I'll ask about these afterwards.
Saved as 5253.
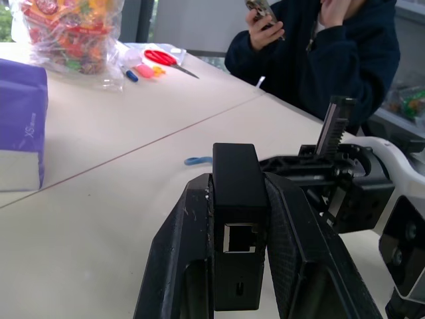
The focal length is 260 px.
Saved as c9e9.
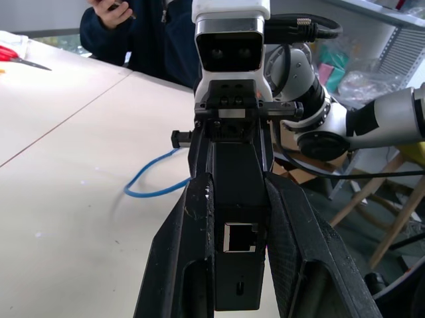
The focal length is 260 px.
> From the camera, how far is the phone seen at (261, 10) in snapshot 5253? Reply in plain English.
The depth of the phone seen at (261, 10) in snapshot 5253 is 59.1cm.
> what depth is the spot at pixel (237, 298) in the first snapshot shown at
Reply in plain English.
The camera sees the spot at pixel (237, 298) in the first snapshot shown at a depth of 9.4cm.
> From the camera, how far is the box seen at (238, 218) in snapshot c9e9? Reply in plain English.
Looking through the camera, the box seen at (238, 218) in snapshot c9e9 is about 8.3cm away.
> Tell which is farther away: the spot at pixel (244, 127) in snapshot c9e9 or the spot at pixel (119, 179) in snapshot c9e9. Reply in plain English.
Between the spot at pixel (244, 127) in snapshot c9e9 and the spot at pixel (119, 179) in snapshot c9e9, the greater distance from the camera belongs to the spot at pixel (119, 179) in snapshot c9e9.
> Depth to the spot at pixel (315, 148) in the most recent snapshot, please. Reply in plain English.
The spot at pixel (315, 148) in the most recent snapshot lies at roughly 33.3cm from the camera.
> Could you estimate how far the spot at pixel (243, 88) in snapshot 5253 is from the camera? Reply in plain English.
The spot at pixel (243, 88) in snapshot 5253 has a depth from the camera of 66.2cm.
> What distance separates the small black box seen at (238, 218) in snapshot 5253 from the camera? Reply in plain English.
The small black box seen at (238, 218) in snapshot 5253 appears at a camera distance of 8.1cm.
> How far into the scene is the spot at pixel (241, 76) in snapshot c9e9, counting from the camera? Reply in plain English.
The spot at pixel (241, 76) in snapshot c9e9 appears at a camera distance of 17.7cm.
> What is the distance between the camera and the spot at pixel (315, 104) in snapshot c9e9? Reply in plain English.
Looking through the camera, the spot at pixel (315, 104) in snapshot c9e9 is about 29.8cm away.
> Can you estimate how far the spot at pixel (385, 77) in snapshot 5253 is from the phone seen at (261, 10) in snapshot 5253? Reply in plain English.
The Euclidean distance from the phone seen at (261, 10) in snapshot 5253 to the spot at pixel (385, 77) in snapshot 5253 measures 34.5cm.
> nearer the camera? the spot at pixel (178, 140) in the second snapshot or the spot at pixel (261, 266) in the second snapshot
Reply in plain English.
Of the spot at pixel (178, 140) in the second snapshot and the spot at pixel (261, 266) in the second snapshot, the lower depth value goes to the spot at pixel (261, 266) in the second snapshot.
